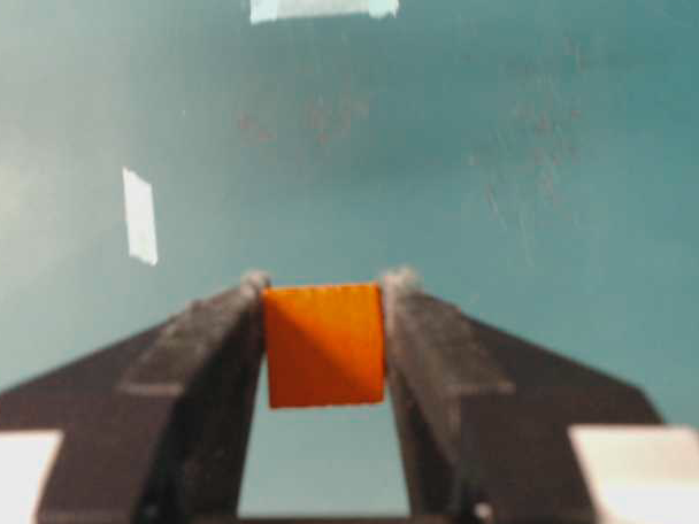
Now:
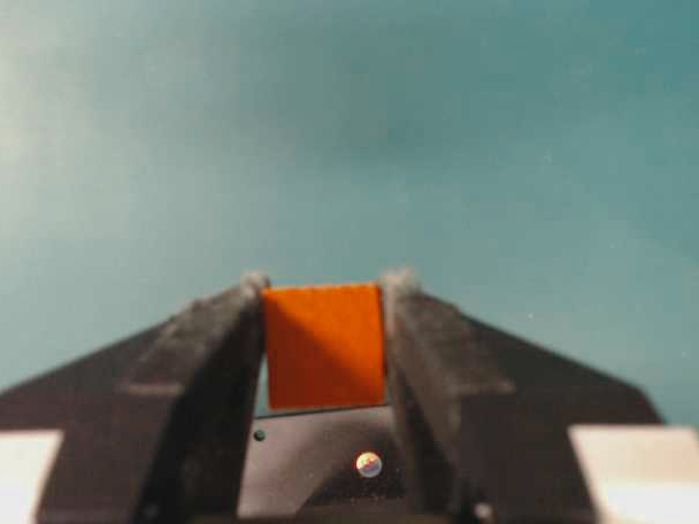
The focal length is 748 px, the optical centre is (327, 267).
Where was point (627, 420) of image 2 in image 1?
on the gripper
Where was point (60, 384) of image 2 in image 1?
on the gripper
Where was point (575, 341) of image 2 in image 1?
out of view
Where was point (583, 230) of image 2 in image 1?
out of view
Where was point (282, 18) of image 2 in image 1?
hidden
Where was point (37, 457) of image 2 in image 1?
on the gripper
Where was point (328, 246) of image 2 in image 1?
out of view
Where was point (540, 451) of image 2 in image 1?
on the gripper
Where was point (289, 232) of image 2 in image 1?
out of view
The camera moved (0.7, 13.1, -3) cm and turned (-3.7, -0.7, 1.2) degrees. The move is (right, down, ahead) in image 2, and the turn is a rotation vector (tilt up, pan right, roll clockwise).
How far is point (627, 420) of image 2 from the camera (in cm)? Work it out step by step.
Match in image 1: it moves with the camera, so can't triangulate
Depth by eye ~ 8.2 cm
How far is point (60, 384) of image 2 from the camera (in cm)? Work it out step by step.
Match in image 1: it moves with the camera, so can't triangulate
Depth by eye ~ 9.2 cm
